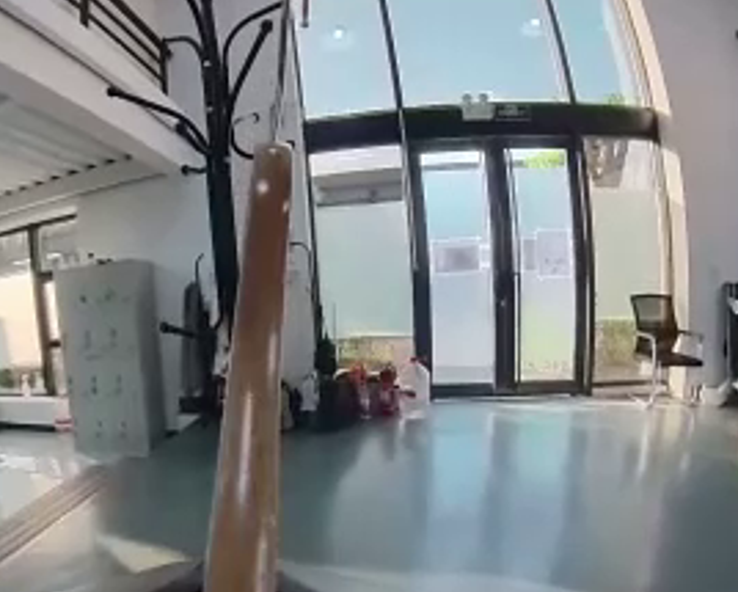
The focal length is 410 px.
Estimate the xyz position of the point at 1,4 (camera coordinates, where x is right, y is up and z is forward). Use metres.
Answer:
(-1.506, 1.426, 1.241)

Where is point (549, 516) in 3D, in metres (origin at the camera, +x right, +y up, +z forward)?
(0.956, -1.054, 1.937)

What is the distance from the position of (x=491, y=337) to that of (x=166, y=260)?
3.078 meters

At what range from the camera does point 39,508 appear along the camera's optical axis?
179.9 centimetres

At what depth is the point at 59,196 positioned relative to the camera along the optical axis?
343.9 centimetres

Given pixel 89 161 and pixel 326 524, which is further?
pixel 89 161

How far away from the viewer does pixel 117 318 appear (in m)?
3.100

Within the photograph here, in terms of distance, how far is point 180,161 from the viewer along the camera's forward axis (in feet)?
10.716

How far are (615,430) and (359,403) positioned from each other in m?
2.025

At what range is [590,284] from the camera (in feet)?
12.975

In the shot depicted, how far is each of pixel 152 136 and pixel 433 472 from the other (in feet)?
10.074

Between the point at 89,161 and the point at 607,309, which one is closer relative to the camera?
the point at 89,161

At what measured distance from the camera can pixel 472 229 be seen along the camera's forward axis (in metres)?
3.922

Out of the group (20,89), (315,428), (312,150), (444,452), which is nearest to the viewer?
(20,89)

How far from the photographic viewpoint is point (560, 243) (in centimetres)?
396.0

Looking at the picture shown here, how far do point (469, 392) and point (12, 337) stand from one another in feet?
16.553

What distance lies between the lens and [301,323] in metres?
3.506

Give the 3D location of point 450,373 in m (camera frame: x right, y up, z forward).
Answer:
(0.770, -0.702, 3.940)

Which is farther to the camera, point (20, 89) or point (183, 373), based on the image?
point (183, 373)

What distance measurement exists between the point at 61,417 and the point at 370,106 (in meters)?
4.433

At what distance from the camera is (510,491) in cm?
220.8

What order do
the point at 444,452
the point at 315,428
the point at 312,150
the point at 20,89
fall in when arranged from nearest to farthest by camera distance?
the point at 20,89 → the point at 444,452 → the point at 315,428 → the point at 312,150

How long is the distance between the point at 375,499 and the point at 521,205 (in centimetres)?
296.9
